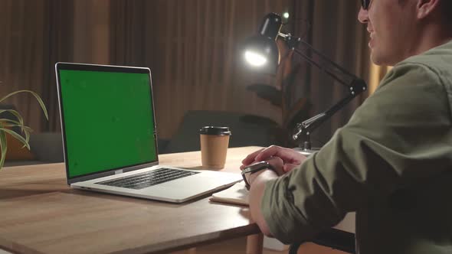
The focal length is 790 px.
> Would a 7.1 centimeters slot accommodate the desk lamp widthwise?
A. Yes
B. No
B
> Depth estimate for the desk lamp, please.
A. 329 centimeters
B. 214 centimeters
B
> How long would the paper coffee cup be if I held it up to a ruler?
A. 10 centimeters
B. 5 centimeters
A
